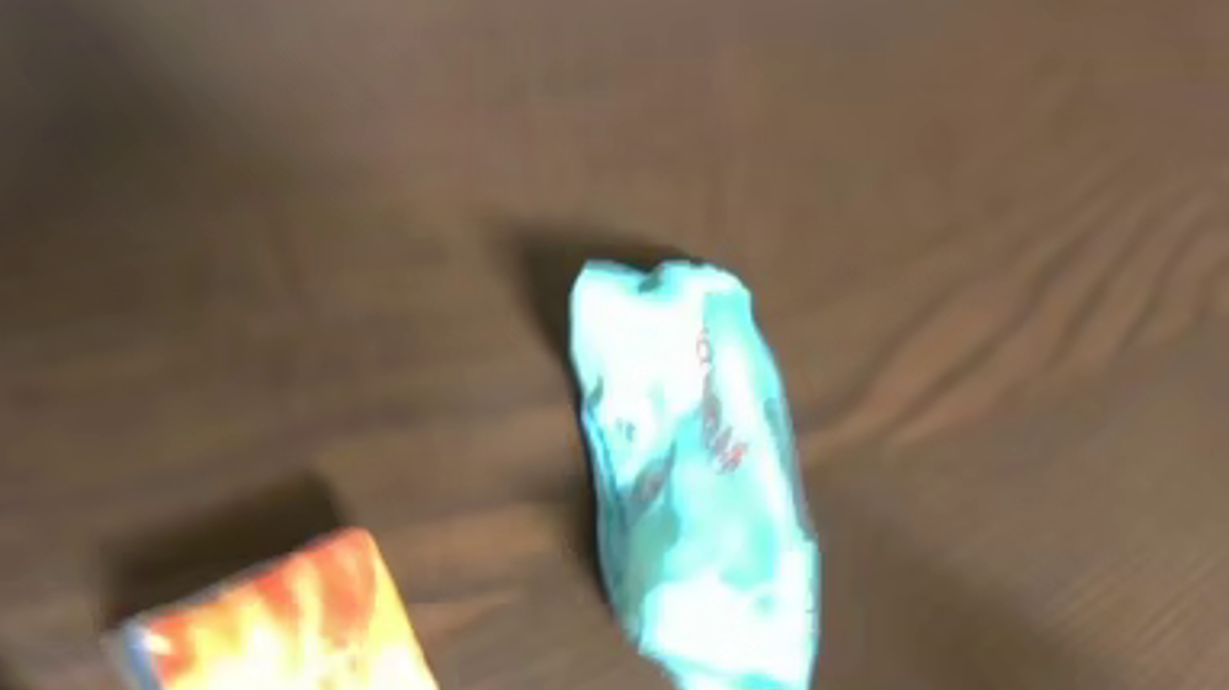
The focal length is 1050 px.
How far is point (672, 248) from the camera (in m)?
0.321
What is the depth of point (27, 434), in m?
0.218
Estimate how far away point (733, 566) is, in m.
0.255
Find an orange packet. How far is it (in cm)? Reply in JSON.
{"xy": [280, 653], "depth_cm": 20.2}
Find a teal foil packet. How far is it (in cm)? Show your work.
Location: (710, 553)
Opposite edges: (599, 504), (796, 476)
Apparent size = √((796 − 599)² + (504 − 476)²) = 199 px
Actual size ≈ 5.1 cm
Depth = focal length × actual size ÷ apparent size = 1050 × 5.1 ÷ 199 = 26.9 cm
